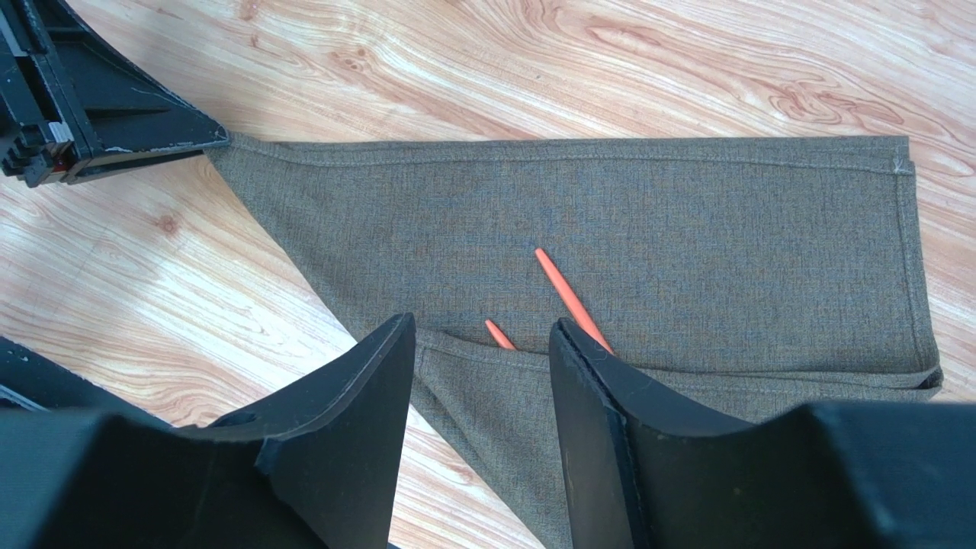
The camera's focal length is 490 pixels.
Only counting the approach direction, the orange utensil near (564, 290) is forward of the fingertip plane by one hundred five millimetres.
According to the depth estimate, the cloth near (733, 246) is three hundred seven millimetres from the camera.
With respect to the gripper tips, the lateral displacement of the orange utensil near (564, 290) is fifty-two millimetres to the right.
